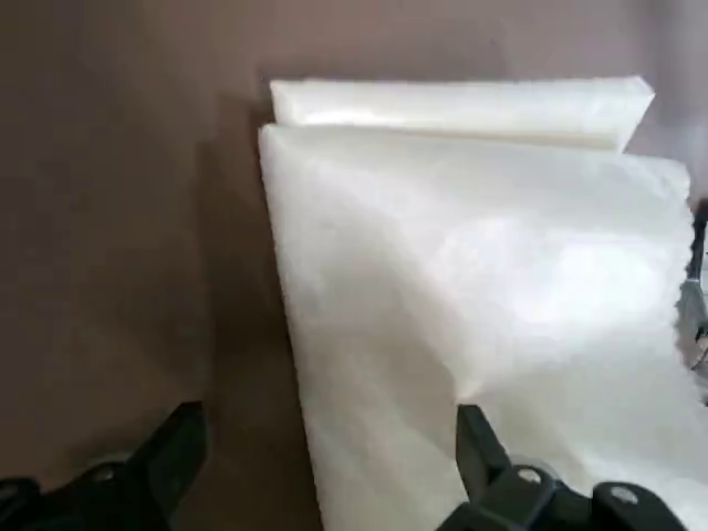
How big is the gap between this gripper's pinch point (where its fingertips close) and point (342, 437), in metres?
0.011

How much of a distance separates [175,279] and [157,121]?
0.163 feet

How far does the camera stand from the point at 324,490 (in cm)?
16.5

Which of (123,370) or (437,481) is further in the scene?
(437,481)

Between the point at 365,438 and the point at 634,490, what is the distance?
0.088 meters

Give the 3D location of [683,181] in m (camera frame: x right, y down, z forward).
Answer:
(0.137, -0.038, 0.178)

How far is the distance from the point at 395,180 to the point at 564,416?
0.357 feet

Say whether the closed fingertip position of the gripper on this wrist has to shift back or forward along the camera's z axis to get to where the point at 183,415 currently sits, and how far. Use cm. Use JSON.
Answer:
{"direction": "back", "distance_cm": 2.8}

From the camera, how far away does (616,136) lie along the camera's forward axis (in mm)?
186

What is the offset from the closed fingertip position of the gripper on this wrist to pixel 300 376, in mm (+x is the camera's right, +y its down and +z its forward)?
(-13, -11, 6)

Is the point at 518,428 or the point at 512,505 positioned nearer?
the point at 512,505

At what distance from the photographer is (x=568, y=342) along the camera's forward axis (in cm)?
16.7

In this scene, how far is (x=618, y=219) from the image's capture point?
0.536 feet

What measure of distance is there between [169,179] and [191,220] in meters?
0.014

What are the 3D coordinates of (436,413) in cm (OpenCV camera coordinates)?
(2.9, 5.0, 15.2)

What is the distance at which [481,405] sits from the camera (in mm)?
153

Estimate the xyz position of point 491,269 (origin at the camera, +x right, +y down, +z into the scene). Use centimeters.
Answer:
(4.8, -0.1, 15.1)

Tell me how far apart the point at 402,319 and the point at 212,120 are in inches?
3.66

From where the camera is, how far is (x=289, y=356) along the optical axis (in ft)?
0.563

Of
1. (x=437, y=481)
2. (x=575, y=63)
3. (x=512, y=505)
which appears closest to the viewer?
(x=512, y=505)

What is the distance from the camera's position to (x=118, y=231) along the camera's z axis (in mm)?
127

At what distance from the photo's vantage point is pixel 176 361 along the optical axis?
0.464 feet

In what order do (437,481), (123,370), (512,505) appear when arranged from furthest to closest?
1. (437,481)
2. (123,370)
3. (512,505)

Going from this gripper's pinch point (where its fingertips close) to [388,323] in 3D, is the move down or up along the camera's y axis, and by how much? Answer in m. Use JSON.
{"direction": "up", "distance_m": 0.033}

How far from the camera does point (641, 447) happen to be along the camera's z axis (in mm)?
164

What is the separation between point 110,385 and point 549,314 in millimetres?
153

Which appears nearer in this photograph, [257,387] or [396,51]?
[257,387]
